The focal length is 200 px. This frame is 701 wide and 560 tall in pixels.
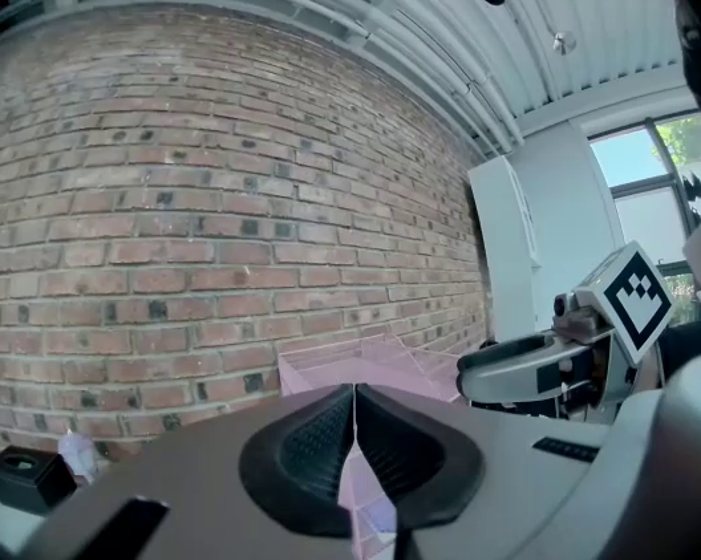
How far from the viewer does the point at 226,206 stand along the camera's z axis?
0.403 meters

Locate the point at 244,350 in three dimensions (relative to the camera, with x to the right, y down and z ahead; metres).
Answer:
(-0.228, 0.153, 0.389)

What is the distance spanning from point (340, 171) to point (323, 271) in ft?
1.109

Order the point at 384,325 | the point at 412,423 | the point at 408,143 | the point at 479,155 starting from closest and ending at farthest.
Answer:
the point at 412,423 < the point at 384,325 < the point at 408,143 < the point at 479,155

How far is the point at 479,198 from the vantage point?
1078mm

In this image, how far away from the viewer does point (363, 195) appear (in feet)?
2.102

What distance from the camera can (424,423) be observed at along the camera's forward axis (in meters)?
0.063

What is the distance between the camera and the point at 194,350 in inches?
13.03

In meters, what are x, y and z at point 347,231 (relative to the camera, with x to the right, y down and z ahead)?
(-0.010, -0.144, 0.585)

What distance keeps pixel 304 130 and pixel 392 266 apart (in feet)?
1.741

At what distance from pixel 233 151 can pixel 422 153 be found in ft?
3.035

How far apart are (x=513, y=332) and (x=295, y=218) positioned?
1.244m

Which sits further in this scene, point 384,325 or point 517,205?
point 517,205

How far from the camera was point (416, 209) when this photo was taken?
80.6cm

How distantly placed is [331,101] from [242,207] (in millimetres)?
587

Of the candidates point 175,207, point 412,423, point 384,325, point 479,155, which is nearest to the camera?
point 412,423

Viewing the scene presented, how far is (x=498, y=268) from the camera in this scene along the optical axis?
1.013 m

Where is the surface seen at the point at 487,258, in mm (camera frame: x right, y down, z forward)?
(825, -136, 1063)

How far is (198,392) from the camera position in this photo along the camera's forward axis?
318 mm

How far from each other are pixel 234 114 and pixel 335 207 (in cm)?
40.3

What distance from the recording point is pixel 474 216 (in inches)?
47.53

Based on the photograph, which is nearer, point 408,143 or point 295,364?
point 295,364
